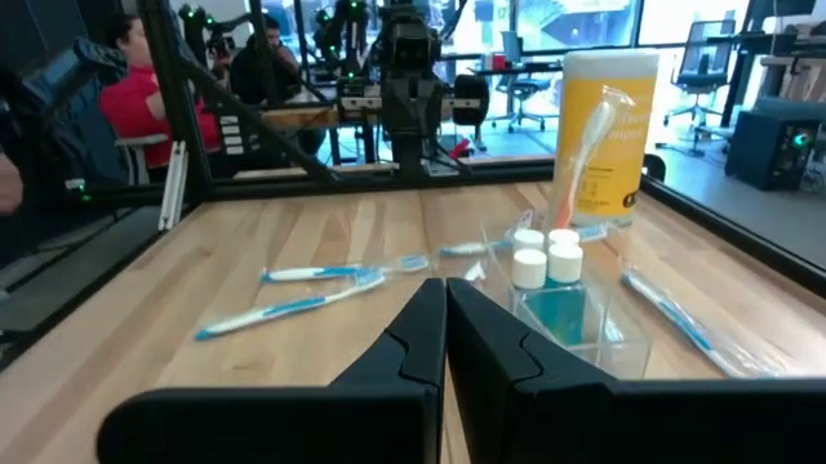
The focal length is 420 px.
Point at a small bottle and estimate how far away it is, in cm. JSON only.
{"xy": [558, 303], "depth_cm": 29.5}
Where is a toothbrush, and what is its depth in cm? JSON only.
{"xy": [371, 276], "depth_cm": 46.2}
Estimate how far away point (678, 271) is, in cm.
43.6
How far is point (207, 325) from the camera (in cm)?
39.7
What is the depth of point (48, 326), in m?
0.405
